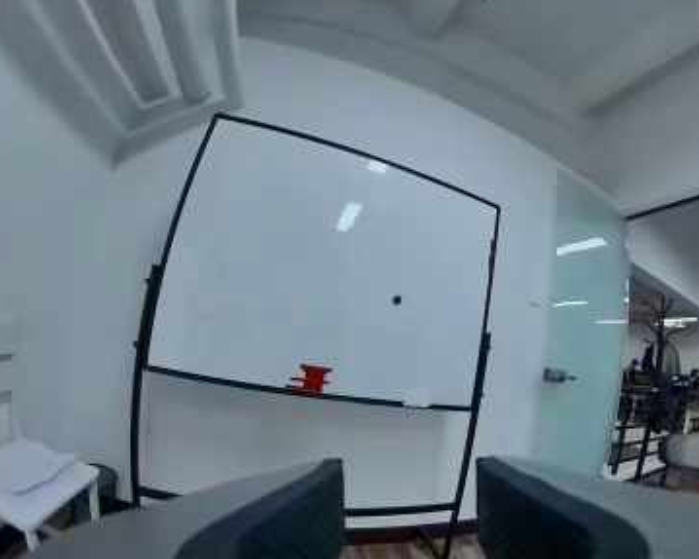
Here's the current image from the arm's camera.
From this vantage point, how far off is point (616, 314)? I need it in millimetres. around 1559 mm
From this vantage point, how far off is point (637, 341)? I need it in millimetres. around 1665 mm
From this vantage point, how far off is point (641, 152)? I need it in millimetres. around 1664 mm
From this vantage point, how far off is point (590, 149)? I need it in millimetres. around 1987 mm
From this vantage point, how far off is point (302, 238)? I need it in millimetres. around 1019 mm
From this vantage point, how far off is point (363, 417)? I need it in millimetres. around 1247 mm
